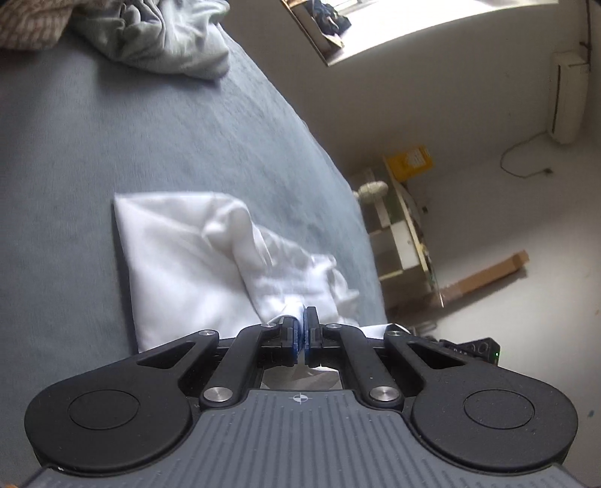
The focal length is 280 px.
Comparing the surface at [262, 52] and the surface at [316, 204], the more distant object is the surface at [262, 52].
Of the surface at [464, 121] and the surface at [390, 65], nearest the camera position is the surface at [390, 65].
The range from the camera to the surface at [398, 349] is 80 mm.
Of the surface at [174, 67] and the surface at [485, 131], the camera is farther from the surface at [485, 131].
